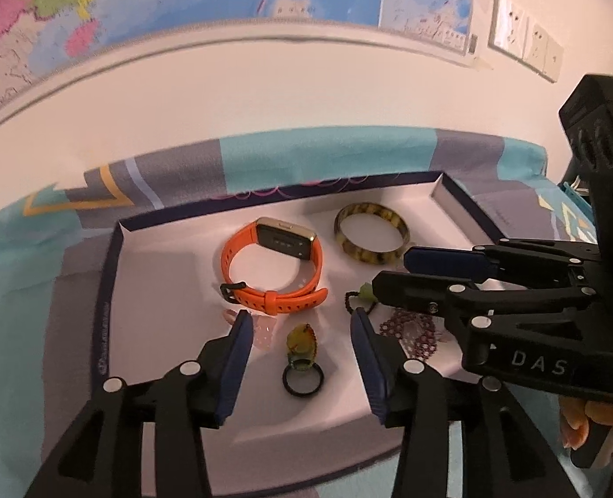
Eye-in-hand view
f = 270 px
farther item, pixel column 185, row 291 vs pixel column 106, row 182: pixel column 106, row 182
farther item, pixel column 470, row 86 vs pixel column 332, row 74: pixel column 470, row 86
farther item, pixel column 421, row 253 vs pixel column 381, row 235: pixel column 381, row 235
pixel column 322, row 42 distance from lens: 19.7 cm
